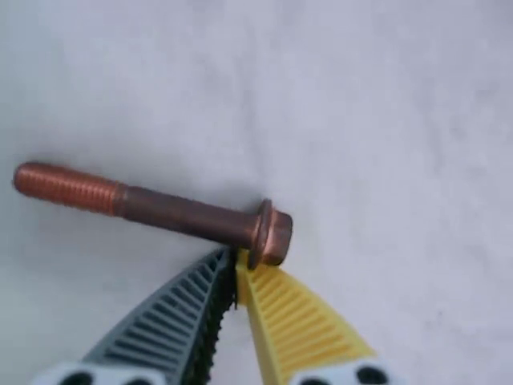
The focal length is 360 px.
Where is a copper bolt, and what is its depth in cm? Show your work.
Pixel: (161, 210)
Opposite edges: (33, 162), (289, 242)
Apparent size = √((289 − 33)² + (242 − 162)²) = 268 px
True size ≈ 7.9 cm
Distance = focal length × true size ÷ apparent size = 360 × 7.9 ÷ 268 = 10.6 cm
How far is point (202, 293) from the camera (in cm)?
10.1
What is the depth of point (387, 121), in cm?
10.4
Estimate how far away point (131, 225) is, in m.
0.117
